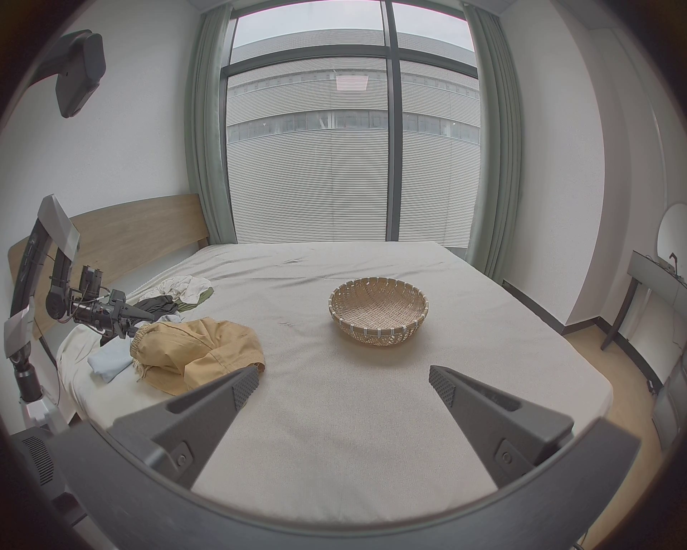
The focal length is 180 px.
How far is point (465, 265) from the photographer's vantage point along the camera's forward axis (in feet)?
3.037

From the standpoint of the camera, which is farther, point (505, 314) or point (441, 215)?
point (441, 215)

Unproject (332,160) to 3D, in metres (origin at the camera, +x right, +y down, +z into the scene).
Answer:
(-0.084, -0.898, 1.304)

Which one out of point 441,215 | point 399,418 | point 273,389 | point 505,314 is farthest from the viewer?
point 441,215

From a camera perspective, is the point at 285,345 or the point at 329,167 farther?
the point at 329,167

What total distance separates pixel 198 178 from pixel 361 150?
1.351 m

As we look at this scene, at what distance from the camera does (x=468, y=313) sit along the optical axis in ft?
1.751

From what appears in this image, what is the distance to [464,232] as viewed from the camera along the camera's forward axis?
138.0 cm

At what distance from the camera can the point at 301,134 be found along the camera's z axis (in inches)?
47.72

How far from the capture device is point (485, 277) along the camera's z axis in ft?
2.579

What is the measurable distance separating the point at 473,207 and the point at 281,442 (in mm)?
1804

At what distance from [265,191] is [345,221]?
0.709 m

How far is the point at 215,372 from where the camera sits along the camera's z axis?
0.287 m

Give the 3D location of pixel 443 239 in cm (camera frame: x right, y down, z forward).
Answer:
(84.0, -30.5, 141.8)

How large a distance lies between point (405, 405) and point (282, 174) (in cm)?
159.7

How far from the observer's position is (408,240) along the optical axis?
144.2 centimetres

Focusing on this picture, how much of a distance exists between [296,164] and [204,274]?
3.452 ft

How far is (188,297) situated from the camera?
622mm

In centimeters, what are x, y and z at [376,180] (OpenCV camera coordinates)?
(26.8, -76.2, 137.0)

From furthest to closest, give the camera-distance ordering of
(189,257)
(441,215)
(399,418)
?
(441,215), (189,257), (399,418)

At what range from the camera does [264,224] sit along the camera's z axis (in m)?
1.476

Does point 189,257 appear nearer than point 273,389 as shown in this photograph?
No

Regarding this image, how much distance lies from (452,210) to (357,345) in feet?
4.623
